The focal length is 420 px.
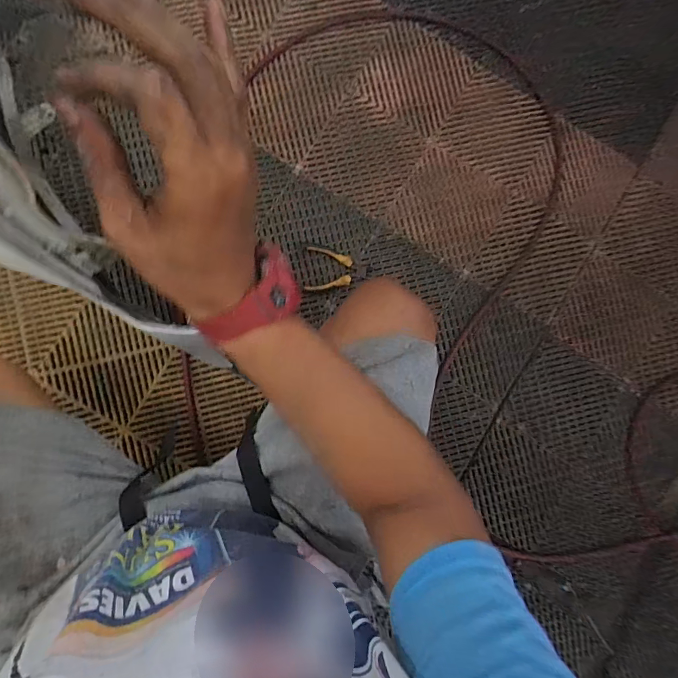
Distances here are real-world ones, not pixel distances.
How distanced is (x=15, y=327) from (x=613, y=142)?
126.3 cm

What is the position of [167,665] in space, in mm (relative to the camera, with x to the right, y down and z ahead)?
(-114, 217, 277)

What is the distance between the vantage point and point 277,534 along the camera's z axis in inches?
17.20

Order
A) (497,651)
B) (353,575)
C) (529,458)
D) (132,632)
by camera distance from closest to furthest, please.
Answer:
(497,651), (132,632), (353,575), (529,458)

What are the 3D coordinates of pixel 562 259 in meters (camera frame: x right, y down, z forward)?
(0.462, -0.164, 0.865)

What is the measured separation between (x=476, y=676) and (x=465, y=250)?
738 mm

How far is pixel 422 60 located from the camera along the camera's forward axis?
0.87 metres

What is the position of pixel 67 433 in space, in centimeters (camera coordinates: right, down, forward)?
(-31.8, 11.0, 48.8)

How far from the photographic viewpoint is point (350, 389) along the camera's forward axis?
0.32m

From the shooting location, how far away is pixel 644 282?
0.88 m

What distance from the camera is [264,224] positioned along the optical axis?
32.57 inches

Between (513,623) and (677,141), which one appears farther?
(677,141)

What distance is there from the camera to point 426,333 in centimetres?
50.6

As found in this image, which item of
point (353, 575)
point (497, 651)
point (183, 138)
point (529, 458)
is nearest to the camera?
point (183, 138)

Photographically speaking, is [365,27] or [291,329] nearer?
[291,329]

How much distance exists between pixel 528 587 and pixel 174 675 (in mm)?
792

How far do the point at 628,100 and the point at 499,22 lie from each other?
0.32 metres

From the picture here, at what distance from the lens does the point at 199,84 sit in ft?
0.63

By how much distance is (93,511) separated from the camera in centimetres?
46.9

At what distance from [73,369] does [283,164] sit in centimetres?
56.6

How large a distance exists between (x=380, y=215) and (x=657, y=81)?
641 mm

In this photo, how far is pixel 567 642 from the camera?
0.89 metres

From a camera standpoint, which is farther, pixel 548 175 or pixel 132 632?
pixel 548 175
